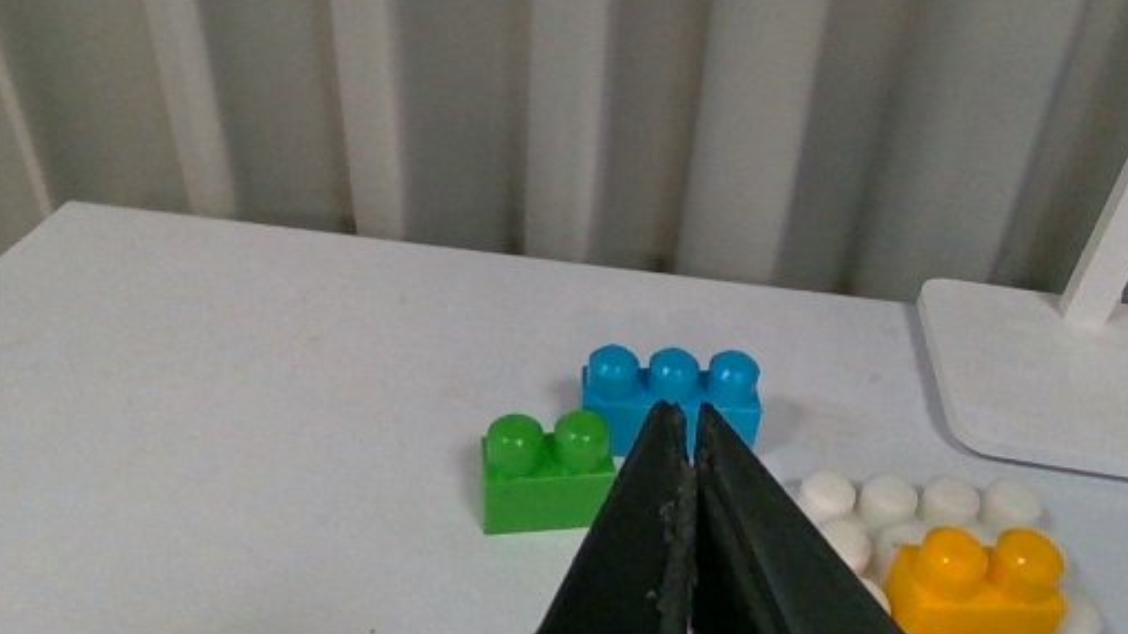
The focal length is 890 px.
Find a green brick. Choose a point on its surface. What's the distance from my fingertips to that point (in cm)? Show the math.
Where the fingertips would meet: at (675, 429), depth: about 10.2 cm
Green brick: at (541, 482), depth: about 42.1 cm
Ahead = object depth - fingertip depth = 42.1 - 10.2 = 31.9 cm
Right of the fingertips: about -3.1 cm
Down from the fingertips: about 8.3 cm
Straight-line distance = sqrt(ahead^2 + right^2 + down^2) = sqrt(31.9^2 + (-3.1)^2 + 8.3^2) = 33.1 cm
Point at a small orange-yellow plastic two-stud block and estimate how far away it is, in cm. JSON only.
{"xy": [985, 599], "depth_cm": 36.6}
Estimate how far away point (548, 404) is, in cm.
52.8
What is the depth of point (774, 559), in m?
0.072
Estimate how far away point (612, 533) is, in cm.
7.5
